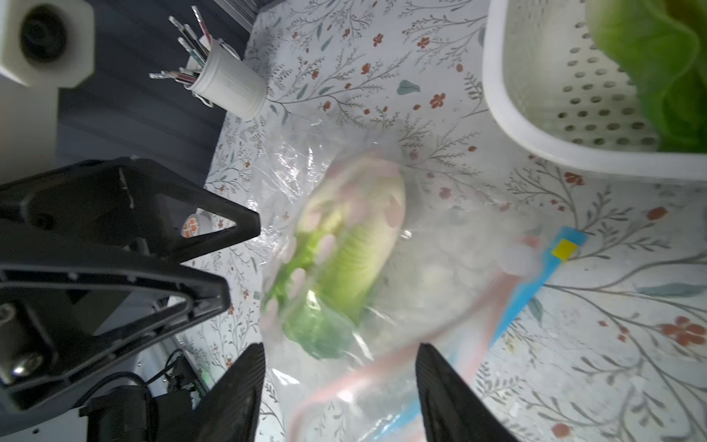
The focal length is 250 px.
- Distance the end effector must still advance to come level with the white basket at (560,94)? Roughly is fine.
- Around 7 in
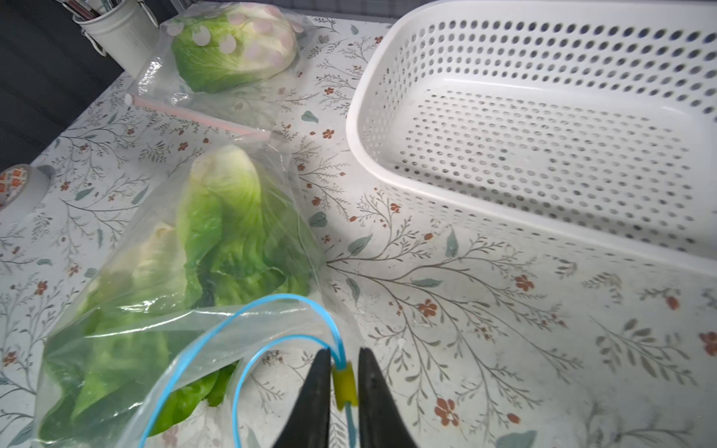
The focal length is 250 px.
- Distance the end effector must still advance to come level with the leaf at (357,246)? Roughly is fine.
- Around 7 in
